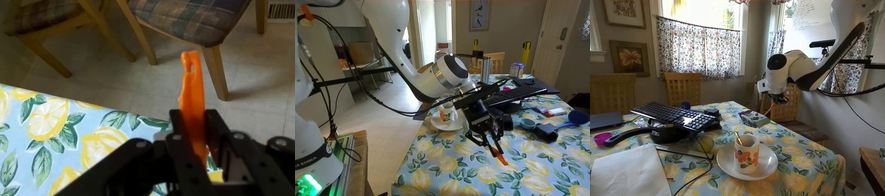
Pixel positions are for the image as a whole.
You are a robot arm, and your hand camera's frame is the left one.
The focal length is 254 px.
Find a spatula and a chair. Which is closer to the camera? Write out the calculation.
Spatula: at (193, 86), depth: about 16.7 cm
Chair: at (199, 4), depth: about 80.3 cm
Compare the depths: 16.7 < 80.3
Closer: spatula
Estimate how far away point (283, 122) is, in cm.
100.8
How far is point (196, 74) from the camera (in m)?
0.17
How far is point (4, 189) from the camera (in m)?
0.37
